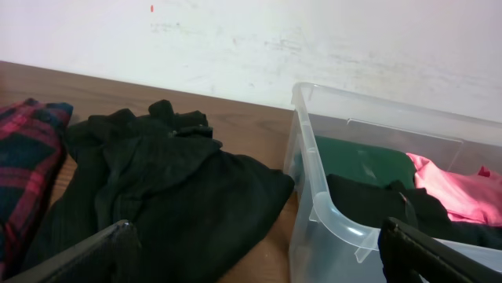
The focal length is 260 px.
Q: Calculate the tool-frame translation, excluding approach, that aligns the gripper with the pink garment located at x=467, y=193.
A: You'd move 29.7cm right and 14.4cm down.
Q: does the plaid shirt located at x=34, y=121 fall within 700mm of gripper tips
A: Yes
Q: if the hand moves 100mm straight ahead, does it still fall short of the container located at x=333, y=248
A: No
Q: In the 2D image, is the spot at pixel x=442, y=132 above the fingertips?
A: Yes.
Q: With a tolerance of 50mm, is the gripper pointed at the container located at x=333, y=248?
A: No
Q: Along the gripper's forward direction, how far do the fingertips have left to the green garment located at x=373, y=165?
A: Still 21.9cm.
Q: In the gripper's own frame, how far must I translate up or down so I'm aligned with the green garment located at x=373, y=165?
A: It's 10.4cm down.
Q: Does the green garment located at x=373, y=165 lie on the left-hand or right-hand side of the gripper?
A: Right, as far as I can tell.
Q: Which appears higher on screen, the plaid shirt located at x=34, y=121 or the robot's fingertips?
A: In the picture, the plaid shirt located at x=34, y=121 appears higher than the robot's fingertips.
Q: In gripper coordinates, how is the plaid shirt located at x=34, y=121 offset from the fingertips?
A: Move the gripper 27.8cm left, 4.5cm down and 22.8cm forward.
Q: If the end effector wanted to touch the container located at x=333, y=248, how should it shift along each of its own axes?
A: Using the gripper's own axes, the move from the fingertips to the container located at x=333, y=248 is 5.7cm right, 6.9cm down and 5.4cm forward.
